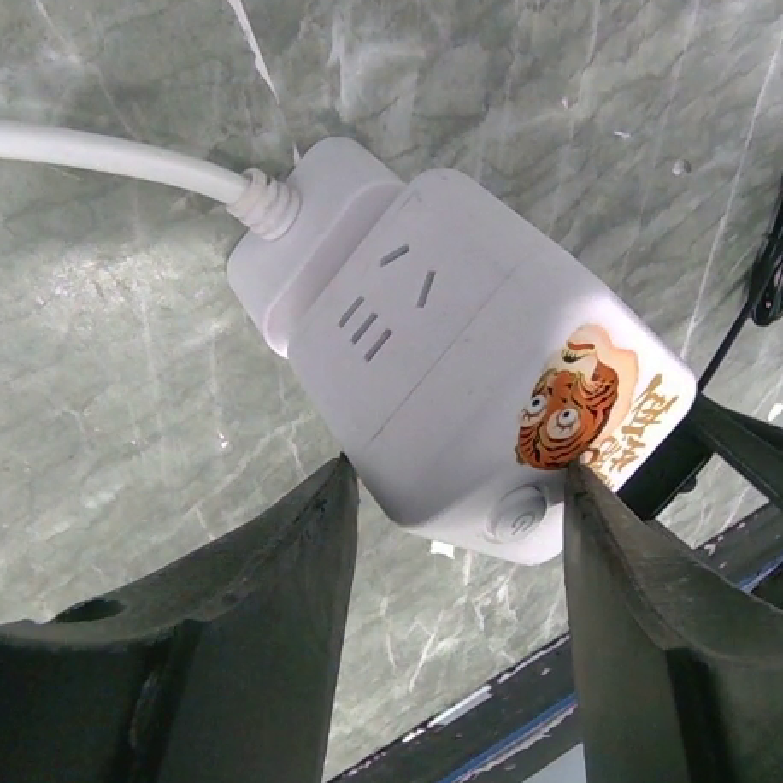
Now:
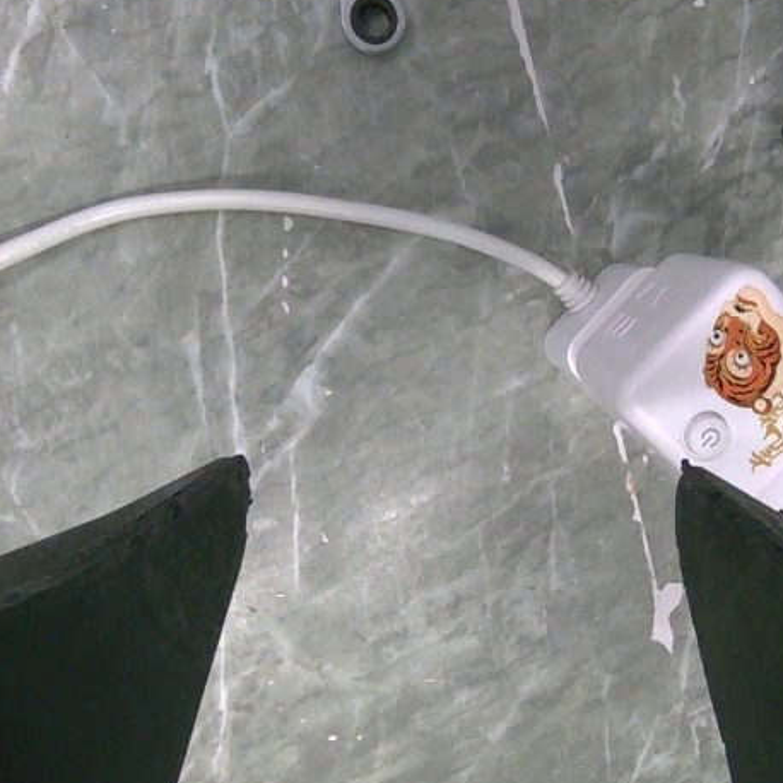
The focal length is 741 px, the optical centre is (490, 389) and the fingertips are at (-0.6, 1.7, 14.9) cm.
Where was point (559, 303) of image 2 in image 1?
[243, 225]
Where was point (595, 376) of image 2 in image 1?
[329, 402]
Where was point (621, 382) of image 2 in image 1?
[378, 450]
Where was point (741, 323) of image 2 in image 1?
[570, 376]
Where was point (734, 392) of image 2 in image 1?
[554, 456]
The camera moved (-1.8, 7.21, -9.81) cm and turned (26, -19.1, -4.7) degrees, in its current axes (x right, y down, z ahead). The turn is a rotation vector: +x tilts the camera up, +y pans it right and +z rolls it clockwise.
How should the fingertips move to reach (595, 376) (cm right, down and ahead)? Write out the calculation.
Same point in image 1: (329, 402)
Lens distortion: small
With the camera's turn undone = (329, 402) rotated by (-26, 19.1, 4.7) degrees = (563, 761)
Parallax in y = 761 - 376 = 385 px
Pixels from centre = 761 - 389 = 372 px
Depth = (focal length · move down - pixels from centre · move ahead) / parallax = (741 · 7.21 - 372 · (-9.81)) / 385 = (5342.61 - (-3649.32)) / 385 = 8991.93 / 385 = 23.4 cm
Right of the camera = (x - centre x) · depth / focal length = (595 - 490) · 23.4 / 741 = 3.3 cm
Down from the camera = (y - centre y) · depth / focal length = (376 - 389) · 23.4 / 741 = -0.4 cm
Offset = (right, down, depth) - fingertips = (3.3, -0.4, 23.4) - (-0.6, 1.7, 14.9) = (3.9, -2.1, 8.5) cm
Would the fingertips close on that exact spot? no
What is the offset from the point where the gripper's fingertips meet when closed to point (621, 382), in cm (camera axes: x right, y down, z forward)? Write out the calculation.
Same point in image 1: (378, 450)
Lens distortion: small
With the camera's turn undone = (378, 450) rotated by (-26, 19.1, 4.7) degrees = (613, 833)
Parallax in y = 833 - 382 = 451 px
Pixels from centre = 833 - 389 = 444 px
Depth = (focal length · move down - pixels from centre · move ahead) / parallax = (741 · 7.21 - 444 · (-9.81)) / 451 = (5342.61 - (-4355.64)) / 451 = 9698.25 / 451 = 21.5 cm
Right of the camera = (x - centre x) · depth / focal length = (621 - 490) · 21.5 / 741 = 3.8 cm
Down from the camera = (y - centre y) · depth / focal length = (382 - 389) · 21.5 / 741 = -0.2 cm
Offset = (right, down, depth) - fingertips = (3.8, -0.2, 21.5) - (-0.6, 1.7, 14.9) = (4.4, -1.9, 6.6) cm
Would the fingertips close on that exact spot? no
